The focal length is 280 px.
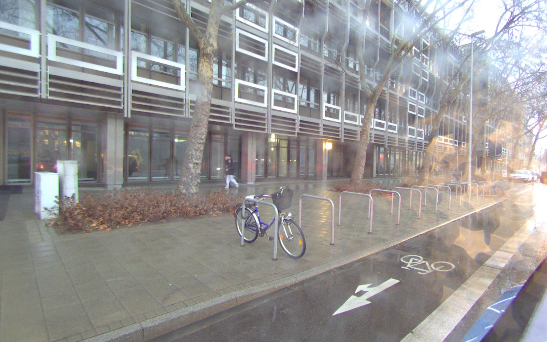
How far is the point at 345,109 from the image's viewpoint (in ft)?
69.3

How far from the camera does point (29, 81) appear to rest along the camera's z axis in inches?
383

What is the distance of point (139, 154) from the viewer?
31.3 m

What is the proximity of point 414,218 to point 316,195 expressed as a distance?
15.3 ft

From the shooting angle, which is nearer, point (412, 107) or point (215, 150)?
point (215, 150)

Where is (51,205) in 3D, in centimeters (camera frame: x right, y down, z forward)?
(-498, 83, 644)

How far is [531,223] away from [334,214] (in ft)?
17.9

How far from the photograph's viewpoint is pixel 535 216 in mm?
9222

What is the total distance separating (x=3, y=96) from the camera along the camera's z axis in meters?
9.30

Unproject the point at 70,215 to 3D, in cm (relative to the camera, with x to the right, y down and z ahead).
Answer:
(-416, 95, 591)

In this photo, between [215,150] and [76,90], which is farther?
[215,150]

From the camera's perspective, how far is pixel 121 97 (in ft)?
38.0

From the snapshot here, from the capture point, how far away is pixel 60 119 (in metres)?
12.9

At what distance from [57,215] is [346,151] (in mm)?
26366

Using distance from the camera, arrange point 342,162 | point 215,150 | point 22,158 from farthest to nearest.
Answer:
point 342,162 → point 215,150 → point 22,158

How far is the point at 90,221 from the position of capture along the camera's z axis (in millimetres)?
6241

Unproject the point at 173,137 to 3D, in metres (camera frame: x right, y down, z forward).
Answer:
(-5.59, -1.67, 16.40)

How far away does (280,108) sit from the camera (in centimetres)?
1662

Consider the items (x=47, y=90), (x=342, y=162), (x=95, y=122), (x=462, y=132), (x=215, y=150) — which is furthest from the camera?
(x=462, y=132)

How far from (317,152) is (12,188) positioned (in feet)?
59.0

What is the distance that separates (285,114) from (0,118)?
13.1 m

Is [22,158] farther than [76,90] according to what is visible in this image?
Yes

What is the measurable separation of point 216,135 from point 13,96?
1070 centimetres
